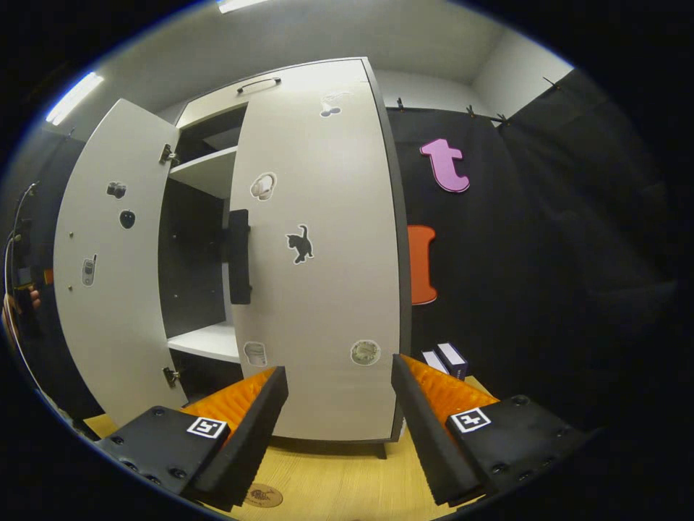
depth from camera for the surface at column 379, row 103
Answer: Estimated at 33.0 cm.
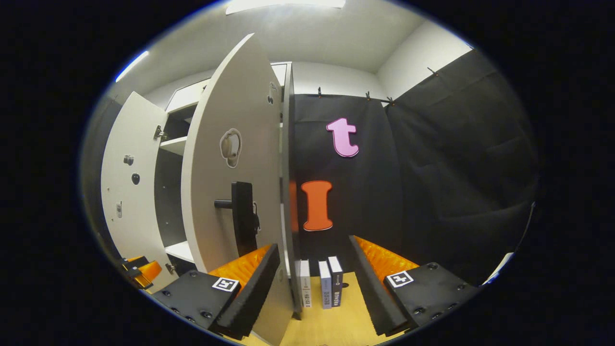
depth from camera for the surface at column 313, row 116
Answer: Estimated at 89.1 cm.
